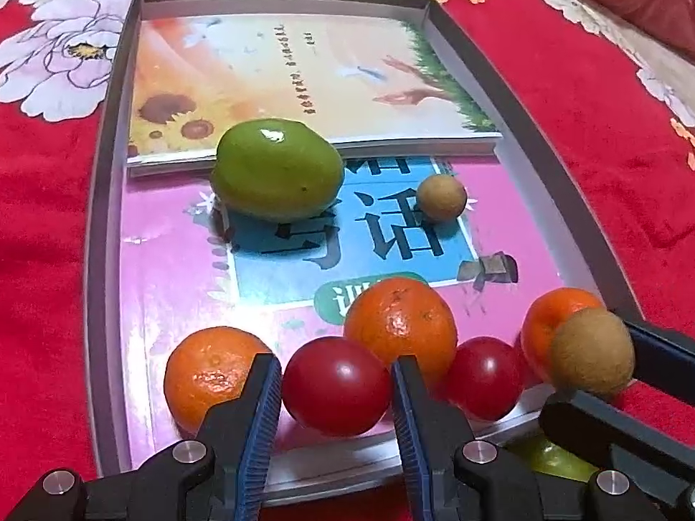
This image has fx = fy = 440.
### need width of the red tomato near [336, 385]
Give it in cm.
3.0 centimetres

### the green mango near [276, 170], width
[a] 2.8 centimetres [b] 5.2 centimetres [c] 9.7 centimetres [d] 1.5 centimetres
b

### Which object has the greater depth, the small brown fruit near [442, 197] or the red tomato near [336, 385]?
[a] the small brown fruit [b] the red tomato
a

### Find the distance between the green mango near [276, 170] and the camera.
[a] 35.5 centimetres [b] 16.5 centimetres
b

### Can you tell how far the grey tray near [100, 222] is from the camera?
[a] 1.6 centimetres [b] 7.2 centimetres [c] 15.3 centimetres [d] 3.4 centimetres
c

